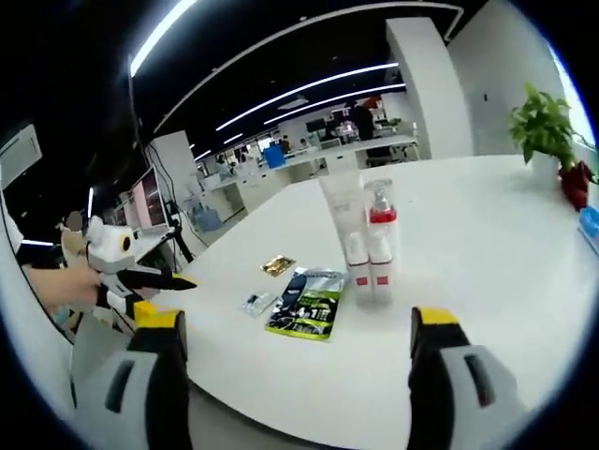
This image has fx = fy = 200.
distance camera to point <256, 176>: 293.5 cm.
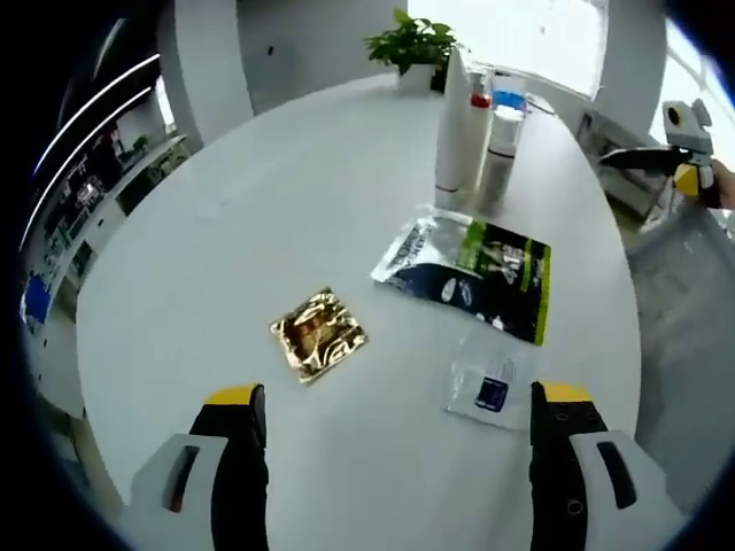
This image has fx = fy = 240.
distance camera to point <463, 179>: 23.5 cm.
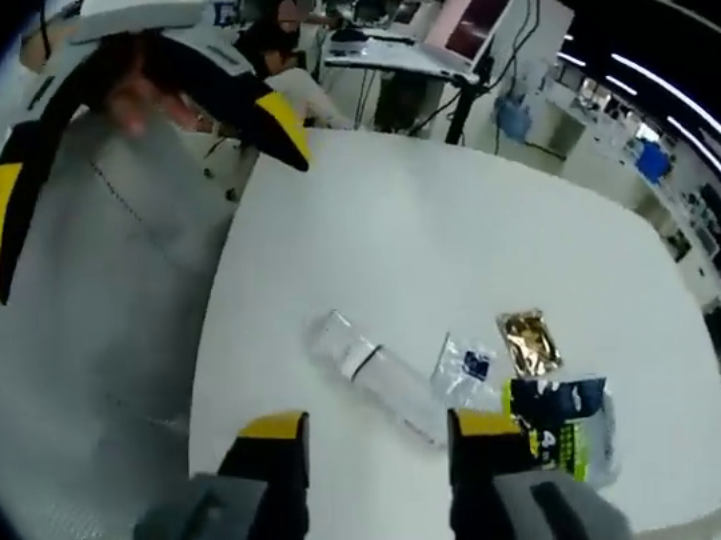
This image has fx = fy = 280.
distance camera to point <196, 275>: 21.6 cm.
